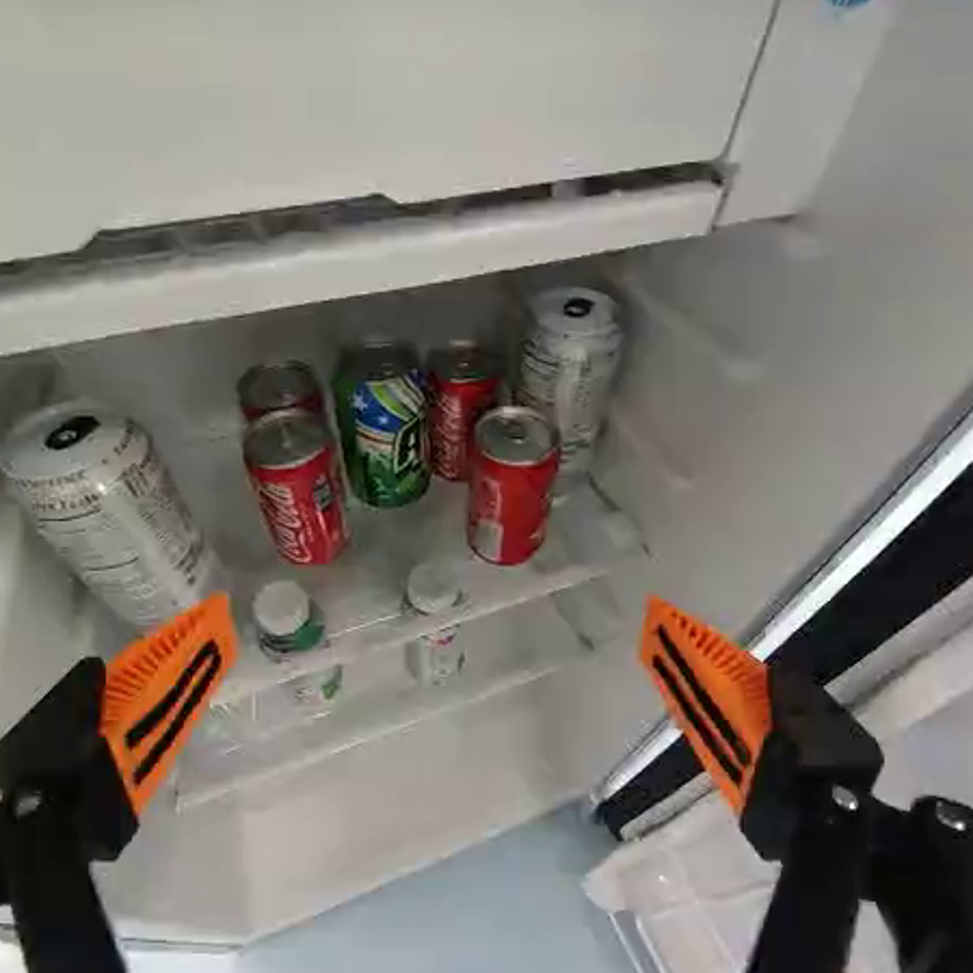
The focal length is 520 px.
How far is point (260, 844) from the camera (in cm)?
55.5
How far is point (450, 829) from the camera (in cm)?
58.0
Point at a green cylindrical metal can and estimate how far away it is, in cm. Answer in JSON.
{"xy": [383, 427], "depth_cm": 33.9}
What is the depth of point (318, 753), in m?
0.447
